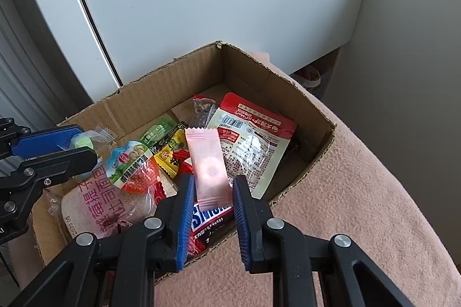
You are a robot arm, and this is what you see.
1. Not the length, the width: how wide is the pink sachet (centimetres)? No need to be exact. Return JSON.
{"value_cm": 2}
